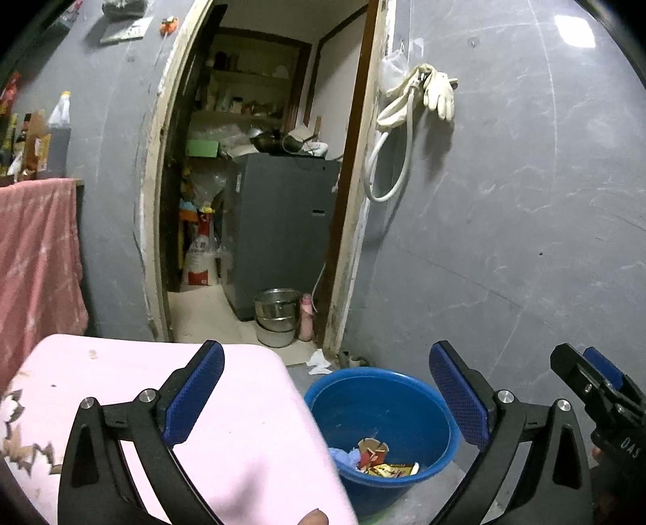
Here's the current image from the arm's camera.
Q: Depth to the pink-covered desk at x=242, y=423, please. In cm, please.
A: 22.5 centimeters
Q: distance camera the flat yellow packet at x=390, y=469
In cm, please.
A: 41.4 centimeters
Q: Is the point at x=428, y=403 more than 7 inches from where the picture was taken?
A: Yes
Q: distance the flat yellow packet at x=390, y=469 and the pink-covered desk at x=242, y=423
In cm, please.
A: 41.3 centimeters
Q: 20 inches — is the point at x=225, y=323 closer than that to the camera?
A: No
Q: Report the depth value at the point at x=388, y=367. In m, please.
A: 0.926 meters
